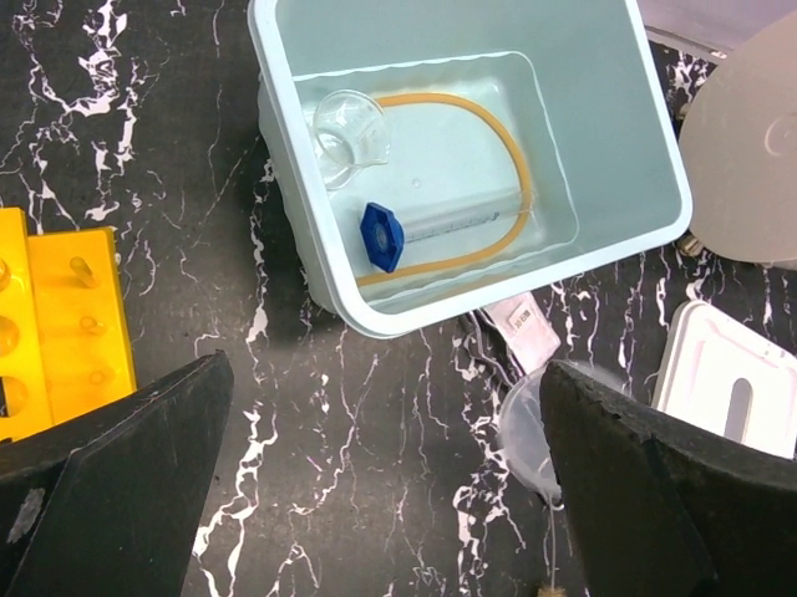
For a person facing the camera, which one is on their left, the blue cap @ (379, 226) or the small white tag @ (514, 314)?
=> The small white tag
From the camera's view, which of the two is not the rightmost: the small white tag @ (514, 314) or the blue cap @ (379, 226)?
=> The blue cap
